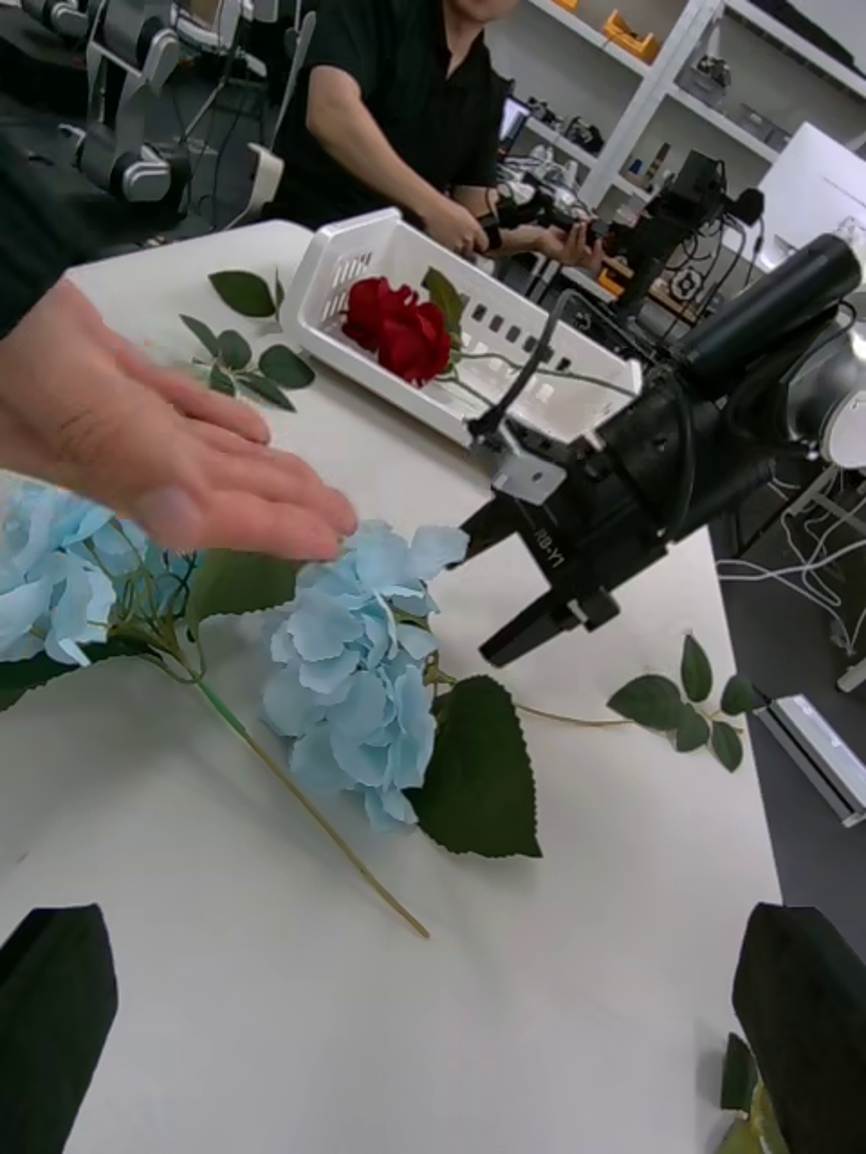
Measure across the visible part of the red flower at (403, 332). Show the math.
True span ≈ 12.8 cm
Edges: (349, 296), (448, 362)
Span in pixels = √((448 − 349)² + (362 − 296)²) = 119 px
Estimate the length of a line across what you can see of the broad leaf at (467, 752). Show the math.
True span ≈ 8.7 cm
Edges: (461, 681), (476, 852)
Span in pixels = √((476 − 461)² + (852 − 681)²) = 172 px
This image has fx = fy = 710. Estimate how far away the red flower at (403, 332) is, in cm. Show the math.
Distance from the camera = focal length × true span ÷ span in pixels = 710 × 12.8 ÷ 119 = 76.4 cm
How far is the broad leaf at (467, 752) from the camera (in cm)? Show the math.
Distance from the camera = focal length × true span ÷ span in pixels = 710 × 8.7 ÷ 172 = 35.9 cm
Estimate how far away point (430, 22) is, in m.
1.249
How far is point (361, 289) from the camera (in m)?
0.759
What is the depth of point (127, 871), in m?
0.294
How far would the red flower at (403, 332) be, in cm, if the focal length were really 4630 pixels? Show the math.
Distance from the camera = focal length × true span ÷ span in pixels = 4630 × 12.8 ÷ 119 = 498.0 cm
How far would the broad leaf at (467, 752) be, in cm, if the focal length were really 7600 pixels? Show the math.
Distance from the camera = focal length × true span ÷ span in pixels = 7600 × 8.7 ÷ 172 = 384.4 cm
